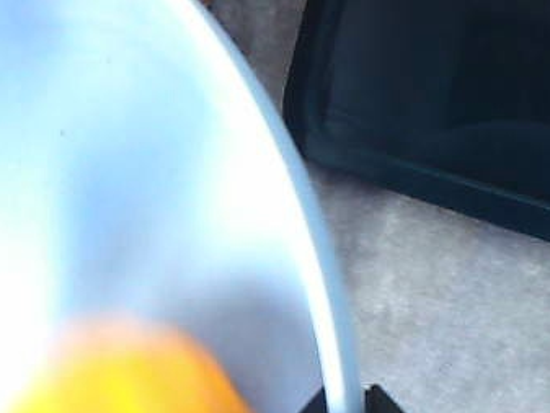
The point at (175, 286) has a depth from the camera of 0.17 meters.
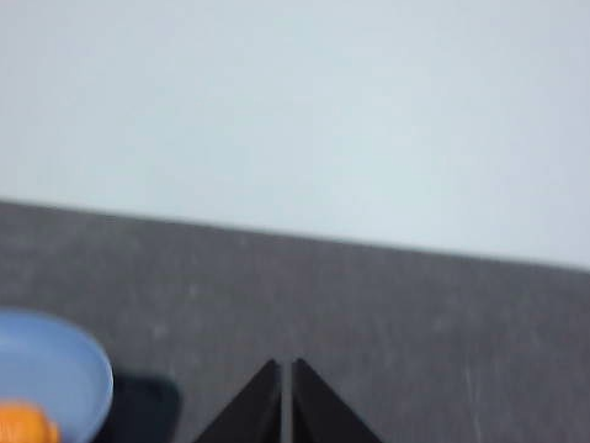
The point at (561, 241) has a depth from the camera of 0.74 meters.
